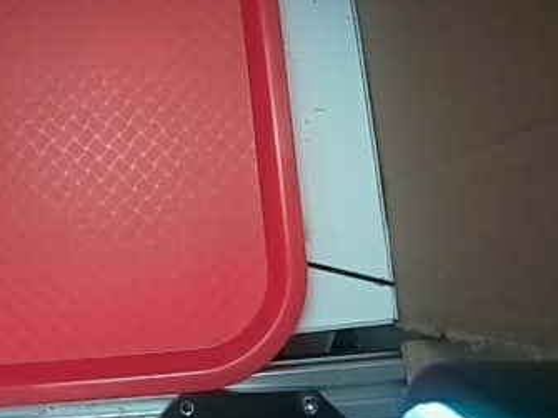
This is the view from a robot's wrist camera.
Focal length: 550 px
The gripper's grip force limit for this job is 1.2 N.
Q1. Please report the distance between the lens and point (42, 360). Report lengths in centimeters. Roughly is fine.
A1. 29 cm

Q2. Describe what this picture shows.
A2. A red tray with a textured surface rests on a white surface, with a brown cardboard-like panel on the right and metal parts along the bottom edge.

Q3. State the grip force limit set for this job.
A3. 1.2 N

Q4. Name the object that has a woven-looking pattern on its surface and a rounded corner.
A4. It is a red tray.

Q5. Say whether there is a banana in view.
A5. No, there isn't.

